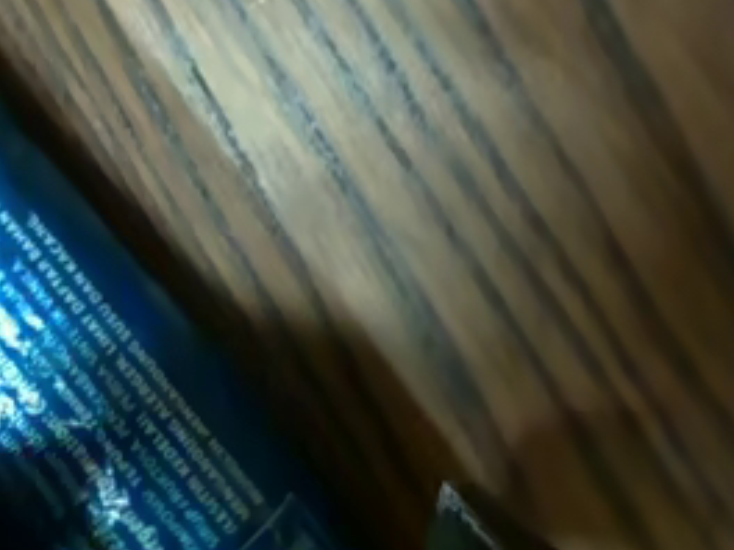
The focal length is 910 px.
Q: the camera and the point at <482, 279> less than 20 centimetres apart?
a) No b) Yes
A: b
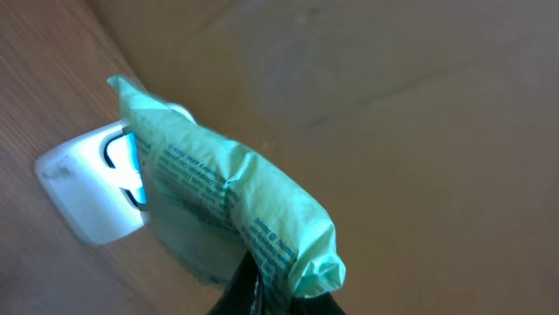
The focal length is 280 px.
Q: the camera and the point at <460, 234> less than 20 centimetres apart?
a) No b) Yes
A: a
